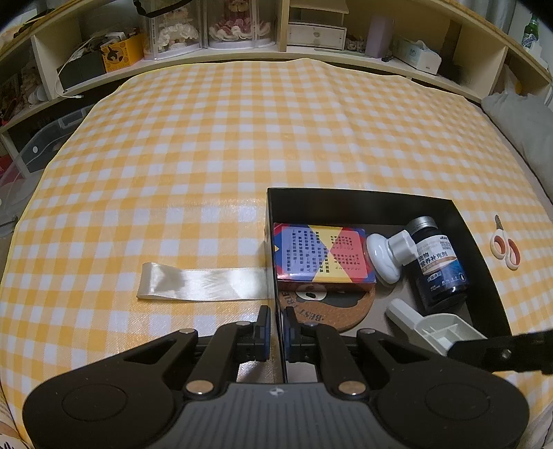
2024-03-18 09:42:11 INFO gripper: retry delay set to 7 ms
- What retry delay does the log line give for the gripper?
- The log line gives a retry delay of 7 ms.
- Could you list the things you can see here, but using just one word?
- Assortment
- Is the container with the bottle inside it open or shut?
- Open at the top
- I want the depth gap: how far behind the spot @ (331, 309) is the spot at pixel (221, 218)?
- 2.0 inches
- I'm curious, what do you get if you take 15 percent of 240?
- Fifteen percent of 240 is 36.
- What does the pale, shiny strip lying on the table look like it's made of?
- It looks like it's made of a smooth, satin-like fabric.
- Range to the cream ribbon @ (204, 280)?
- 8.8 inches
